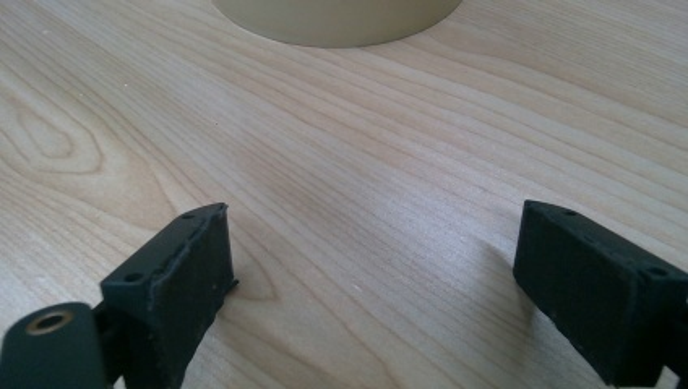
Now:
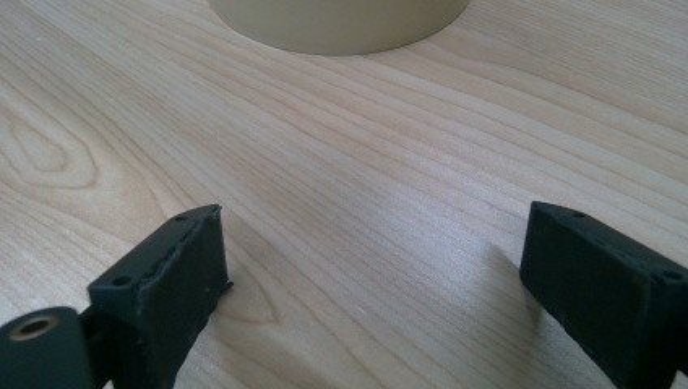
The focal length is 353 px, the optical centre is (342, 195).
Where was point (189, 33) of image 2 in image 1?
[191, 26]
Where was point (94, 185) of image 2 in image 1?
[100, 171]
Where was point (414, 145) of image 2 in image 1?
[410, 132]
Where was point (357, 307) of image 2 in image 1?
[354, 285]
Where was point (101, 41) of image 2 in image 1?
[105, 34]
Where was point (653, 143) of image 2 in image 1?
[640, 131]
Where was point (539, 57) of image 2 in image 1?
[531, 49]
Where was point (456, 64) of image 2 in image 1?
[451, 55]
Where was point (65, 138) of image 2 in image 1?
[71, 126]
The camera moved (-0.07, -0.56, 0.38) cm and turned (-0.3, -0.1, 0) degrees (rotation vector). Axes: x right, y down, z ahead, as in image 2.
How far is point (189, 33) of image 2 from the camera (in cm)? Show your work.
In image 1: (191, 26)
Lens distortion: small
Corrected for the turn = (191, 26) rotated by (0.3, 0.1, 0) degrees = (191, 24)
Shift in y = 24 - 33 = -9 px, too small to triangulate
Depth ≈ 15.0 cm
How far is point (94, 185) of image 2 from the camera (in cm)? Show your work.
In image 1: (100, 171)
Lens distortion: small
Corrected for the turn = (100, 171) rotated by (0.3, 0.1, 0) degrees = (101, 169)
Shift in y = 169 - 185 = -16 px
Pixels from centre = 169 - 195 = -26 px
Depth = (focal length × move down - pixels from centre × move ahead) / shift = (353 × (-0.56) - (-26) × 0.38) / (-16) = (-197.68 - (-9.88)) / (-16) = -187.8 / (-16) = 11.7 cm
